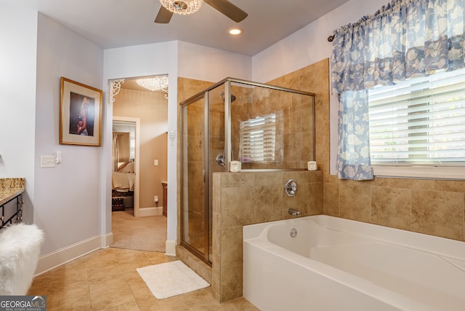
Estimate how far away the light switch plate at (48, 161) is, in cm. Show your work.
Endpoints: (40, 161), (55, 161)
Physical size: about 15.9 cm
Apparent size = 55 - 40 = 15 px
Focal length: about 270 px
Depth = focal length * physical size / apparent size = 270 * 15.9 / 15 = 286.2 cm
